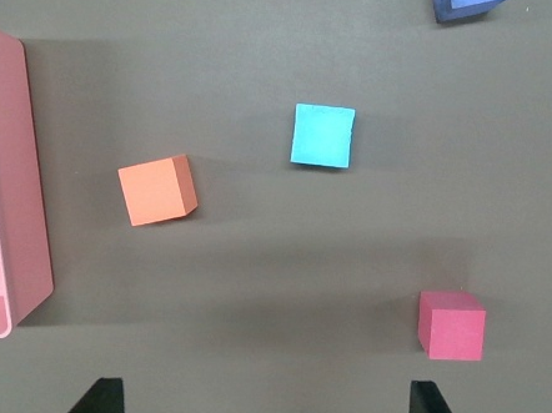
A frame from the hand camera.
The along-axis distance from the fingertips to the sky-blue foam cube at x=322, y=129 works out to 13.5 inches.
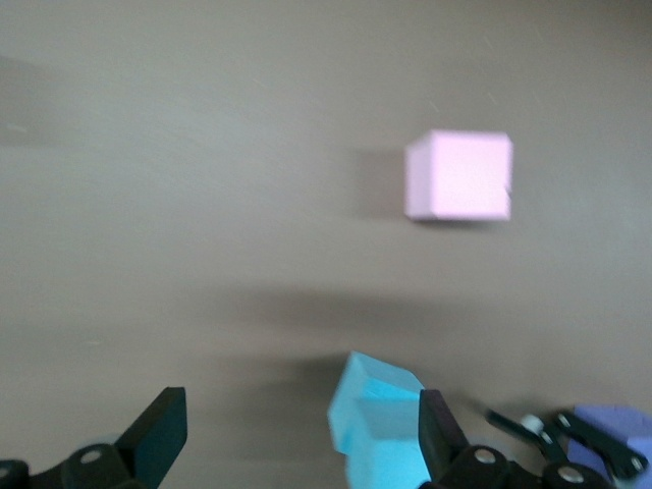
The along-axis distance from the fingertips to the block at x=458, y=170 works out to 5.4 inches.
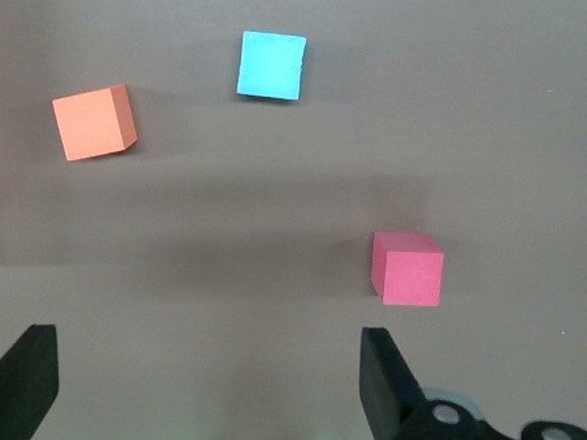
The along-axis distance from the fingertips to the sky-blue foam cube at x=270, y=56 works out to 13.4 inches.
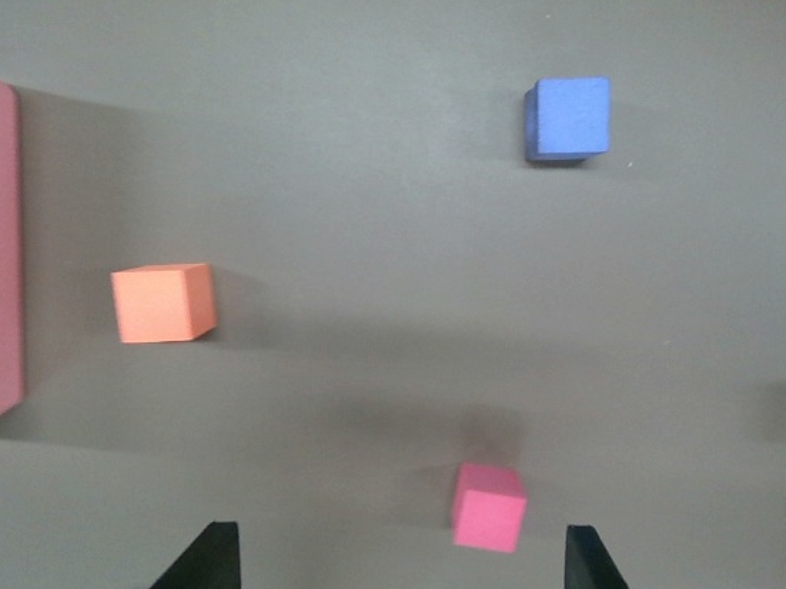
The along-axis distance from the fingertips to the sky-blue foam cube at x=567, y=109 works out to 12.1 inches.
